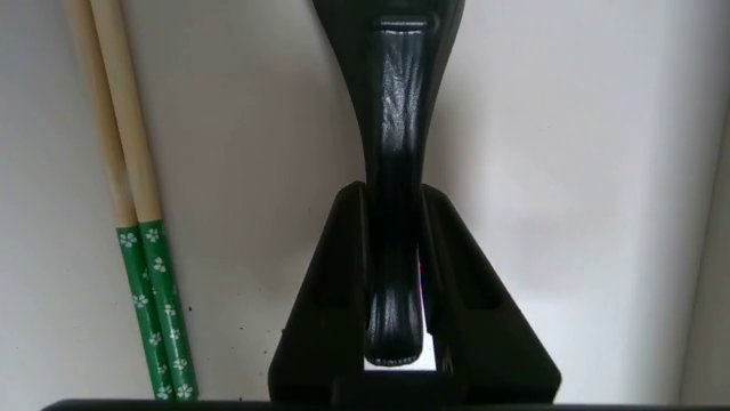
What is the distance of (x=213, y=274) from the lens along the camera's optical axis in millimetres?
144

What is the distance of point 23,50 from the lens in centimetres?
11.8

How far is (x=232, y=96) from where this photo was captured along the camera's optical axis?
0.128 m

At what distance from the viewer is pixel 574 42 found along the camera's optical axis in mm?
134

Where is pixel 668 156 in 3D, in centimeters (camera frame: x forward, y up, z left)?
(14.8, 2.0, -12.2)

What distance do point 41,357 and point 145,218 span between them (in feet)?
0.247

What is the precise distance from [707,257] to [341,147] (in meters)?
0.151

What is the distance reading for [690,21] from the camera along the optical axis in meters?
0.136

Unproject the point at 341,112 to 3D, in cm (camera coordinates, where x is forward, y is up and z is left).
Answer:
(13.3, 3.4, 0.8)

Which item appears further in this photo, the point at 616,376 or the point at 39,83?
the point at 616,376

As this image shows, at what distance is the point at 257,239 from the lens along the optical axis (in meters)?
0.142

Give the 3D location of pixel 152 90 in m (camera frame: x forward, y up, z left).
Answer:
(0.125, 0.039, 0.072)

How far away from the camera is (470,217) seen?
148mm

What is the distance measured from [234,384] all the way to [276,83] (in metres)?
0.123

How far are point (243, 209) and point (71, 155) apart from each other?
0.060 meters

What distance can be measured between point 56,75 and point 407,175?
0.391 feet

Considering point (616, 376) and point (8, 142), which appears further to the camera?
point (616, 376)

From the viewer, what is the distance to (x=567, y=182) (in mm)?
148

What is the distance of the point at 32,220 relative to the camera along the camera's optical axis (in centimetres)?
13.2

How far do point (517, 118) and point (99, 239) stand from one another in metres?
0.161
